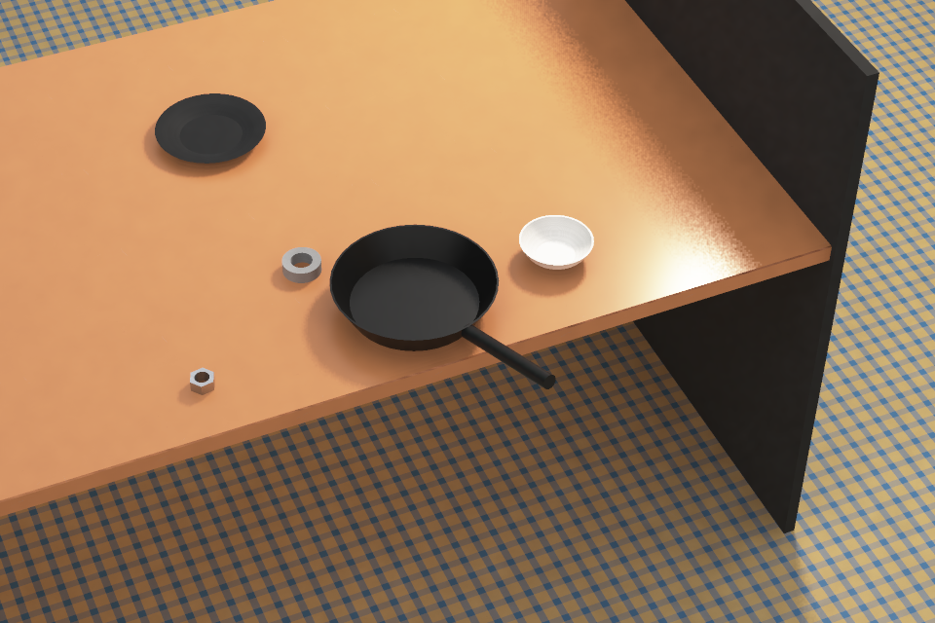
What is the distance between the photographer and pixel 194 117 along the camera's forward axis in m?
3.219

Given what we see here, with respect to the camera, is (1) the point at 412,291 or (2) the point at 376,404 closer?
(1) the point at 412,291

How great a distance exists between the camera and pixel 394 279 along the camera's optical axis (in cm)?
295.6

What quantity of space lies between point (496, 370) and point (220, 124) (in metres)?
0.799

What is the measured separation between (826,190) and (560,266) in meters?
0.410

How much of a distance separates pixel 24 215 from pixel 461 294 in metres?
0.674

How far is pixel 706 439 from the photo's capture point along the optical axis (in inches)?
142.62

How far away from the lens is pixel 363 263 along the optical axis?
2.962m

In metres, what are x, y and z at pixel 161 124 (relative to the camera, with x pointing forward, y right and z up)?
(3.189, -0.478, 0.293)

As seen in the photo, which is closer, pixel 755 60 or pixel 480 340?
pixel 480 340

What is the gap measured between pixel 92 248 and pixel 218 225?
18.9 centimetres

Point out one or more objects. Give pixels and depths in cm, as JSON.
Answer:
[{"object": "pan", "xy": [423, 292], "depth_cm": 293.8}, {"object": "nut", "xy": [202, 376], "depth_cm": 280.8}]

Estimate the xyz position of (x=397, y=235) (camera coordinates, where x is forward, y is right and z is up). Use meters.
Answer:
(2.979, -0.102, 0.111)

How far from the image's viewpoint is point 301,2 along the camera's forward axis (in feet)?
11.325

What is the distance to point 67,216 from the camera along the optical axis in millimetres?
3055

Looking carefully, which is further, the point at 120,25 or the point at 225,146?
the point at 120,25

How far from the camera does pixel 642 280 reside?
2.965 meters

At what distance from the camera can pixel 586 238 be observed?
2.996 m
